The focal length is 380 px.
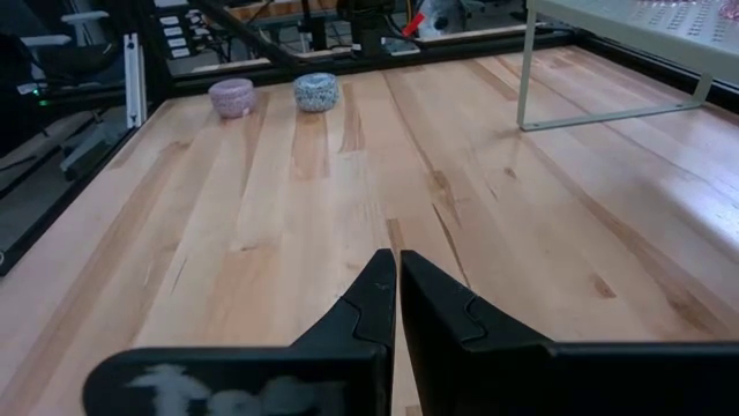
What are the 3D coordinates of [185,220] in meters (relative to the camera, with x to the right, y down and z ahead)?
(-0.168, 0.013, 0.346)

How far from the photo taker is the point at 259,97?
593mm

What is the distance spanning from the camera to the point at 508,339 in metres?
0.060

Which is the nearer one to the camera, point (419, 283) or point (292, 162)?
point (419, 283)

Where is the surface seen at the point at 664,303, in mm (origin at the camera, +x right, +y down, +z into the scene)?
(183, 60, 228)

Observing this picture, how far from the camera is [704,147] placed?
36.1 centimetres

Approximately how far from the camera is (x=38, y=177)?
88.61 inches

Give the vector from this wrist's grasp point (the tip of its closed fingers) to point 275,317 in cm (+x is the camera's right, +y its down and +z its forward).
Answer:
(-7.1, 5.5, 13.9)

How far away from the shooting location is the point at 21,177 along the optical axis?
223.6 centimetres

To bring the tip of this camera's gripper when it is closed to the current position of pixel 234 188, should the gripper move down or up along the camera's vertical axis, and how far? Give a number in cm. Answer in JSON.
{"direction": "up", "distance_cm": 3.6}

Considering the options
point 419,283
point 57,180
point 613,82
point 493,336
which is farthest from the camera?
point 57,180

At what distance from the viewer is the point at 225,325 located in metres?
0.246

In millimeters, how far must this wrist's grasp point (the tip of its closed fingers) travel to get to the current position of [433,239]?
188

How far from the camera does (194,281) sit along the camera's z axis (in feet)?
0.923

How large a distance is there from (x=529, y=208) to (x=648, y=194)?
0.101 meters

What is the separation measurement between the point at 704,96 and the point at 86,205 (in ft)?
2.279

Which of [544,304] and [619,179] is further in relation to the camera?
[619,179]

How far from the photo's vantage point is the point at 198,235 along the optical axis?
327mm

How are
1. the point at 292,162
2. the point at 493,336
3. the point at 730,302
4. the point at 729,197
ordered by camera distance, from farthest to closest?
the point at 292,162
the point at 729,197
the point at 730,302
the point at 493,336

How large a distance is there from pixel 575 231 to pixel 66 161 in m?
2.845

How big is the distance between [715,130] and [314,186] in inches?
16.45

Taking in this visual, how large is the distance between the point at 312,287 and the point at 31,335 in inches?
7.60

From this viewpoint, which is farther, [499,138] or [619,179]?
[499,138]

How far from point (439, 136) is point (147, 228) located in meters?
0.313

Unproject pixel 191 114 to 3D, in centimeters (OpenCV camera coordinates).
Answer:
(-26.4, -13.7, 56.0)

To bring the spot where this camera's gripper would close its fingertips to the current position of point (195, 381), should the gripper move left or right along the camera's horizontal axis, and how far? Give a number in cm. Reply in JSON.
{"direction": "left", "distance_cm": 2.6}

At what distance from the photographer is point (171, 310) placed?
0.261 meters
